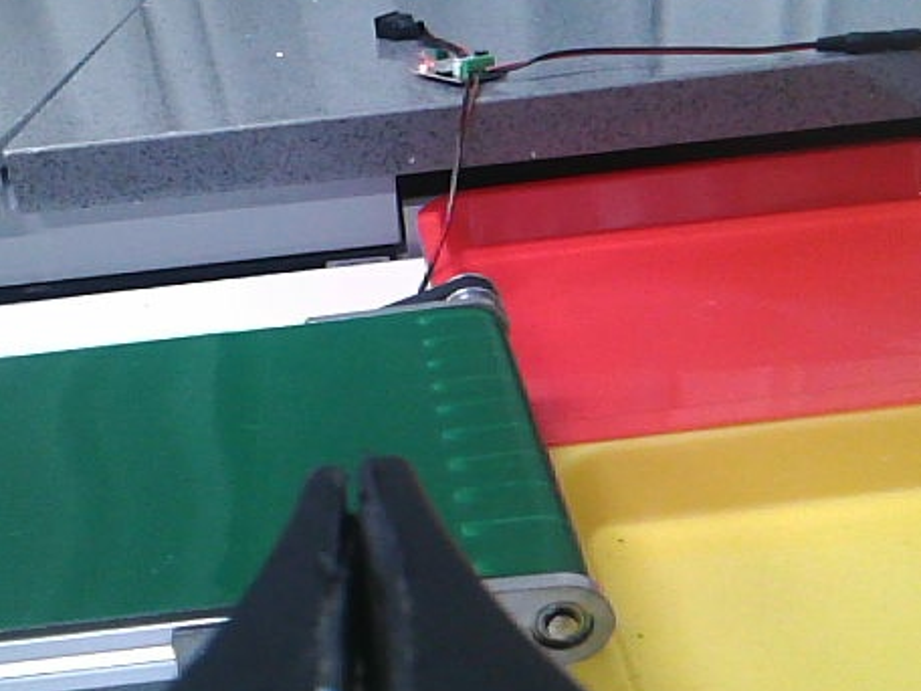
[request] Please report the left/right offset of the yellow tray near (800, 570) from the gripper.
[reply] right 0.150 m
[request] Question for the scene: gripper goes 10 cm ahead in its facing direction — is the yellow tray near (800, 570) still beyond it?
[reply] yes
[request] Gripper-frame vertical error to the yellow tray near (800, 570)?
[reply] down 0.145 m
